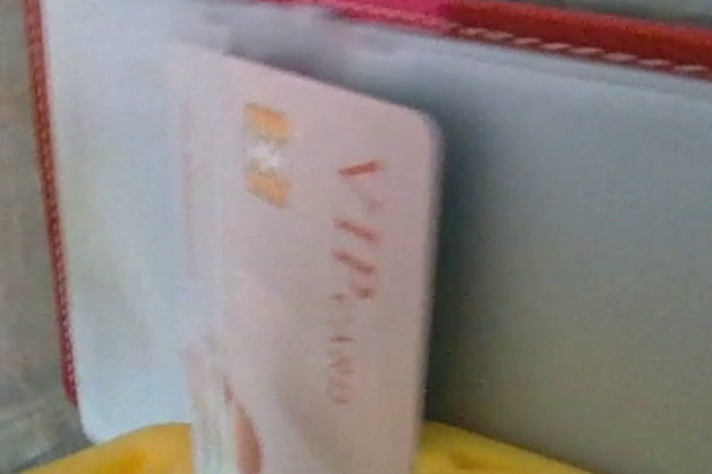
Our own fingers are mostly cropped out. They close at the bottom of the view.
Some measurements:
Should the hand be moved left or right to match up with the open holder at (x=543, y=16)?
Right.
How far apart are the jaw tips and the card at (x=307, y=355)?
Distance is 0.013 m.
